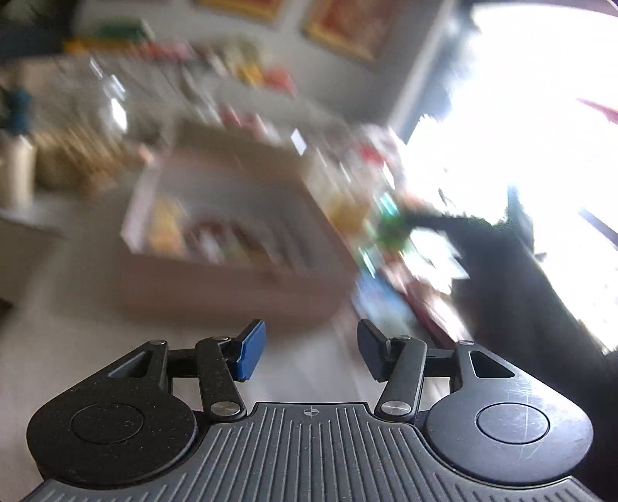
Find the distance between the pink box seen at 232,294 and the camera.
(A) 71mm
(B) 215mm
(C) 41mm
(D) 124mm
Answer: (B) 215mm
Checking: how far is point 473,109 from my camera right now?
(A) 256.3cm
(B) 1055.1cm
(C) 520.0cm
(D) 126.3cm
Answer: (A) 256.3cm
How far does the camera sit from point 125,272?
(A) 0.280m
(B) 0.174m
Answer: (B) 0.174m
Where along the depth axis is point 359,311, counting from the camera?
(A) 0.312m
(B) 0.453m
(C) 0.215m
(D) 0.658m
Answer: (A) 0.312m
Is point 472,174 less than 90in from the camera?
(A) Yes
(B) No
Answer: (B) No
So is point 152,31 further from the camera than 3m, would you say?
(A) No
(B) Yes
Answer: (A) No
